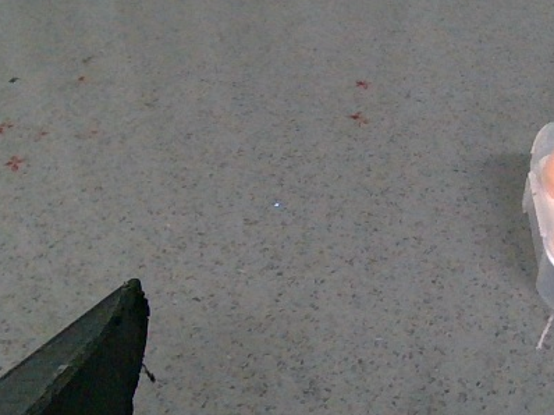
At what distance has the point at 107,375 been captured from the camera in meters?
0.087

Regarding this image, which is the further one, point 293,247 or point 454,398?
point 293,247

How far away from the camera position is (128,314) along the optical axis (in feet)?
0.311

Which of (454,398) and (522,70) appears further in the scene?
(522,70)

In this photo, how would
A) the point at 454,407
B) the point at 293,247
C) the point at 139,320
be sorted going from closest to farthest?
the point at 139,320
the point at 454,407
the point at 293,247

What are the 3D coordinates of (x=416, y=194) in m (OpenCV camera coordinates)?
(0.090, -0.008, 0.350)

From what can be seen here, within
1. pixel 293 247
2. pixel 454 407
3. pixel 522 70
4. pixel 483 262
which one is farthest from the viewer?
pixel 522 70

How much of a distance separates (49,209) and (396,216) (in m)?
0.226

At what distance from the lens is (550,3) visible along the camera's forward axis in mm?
516

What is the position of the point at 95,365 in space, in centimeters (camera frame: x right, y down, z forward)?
(-2.6, 2.3, 8.3)

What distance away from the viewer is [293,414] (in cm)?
25.9

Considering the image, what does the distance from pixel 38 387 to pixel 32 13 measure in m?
0.624

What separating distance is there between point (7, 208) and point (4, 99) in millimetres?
145

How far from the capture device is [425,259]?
0.312 metres

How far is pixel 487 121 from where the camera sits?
39.4 cm

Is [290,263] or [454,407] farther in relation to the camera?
[290,263]

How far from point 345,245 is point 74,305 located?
6.14 inches

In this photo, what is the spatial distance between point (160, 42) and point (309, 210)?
10.81 inches

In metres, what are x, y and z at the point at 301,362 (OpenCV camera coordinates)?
(0.012, 0.076, 0.277)

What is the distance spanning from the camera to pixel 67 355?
8.0 cm

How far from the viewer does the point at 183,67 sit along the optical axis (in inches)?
19.41

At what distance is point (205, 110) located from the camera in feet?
1.448

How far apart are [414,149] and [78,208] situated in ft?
0.752
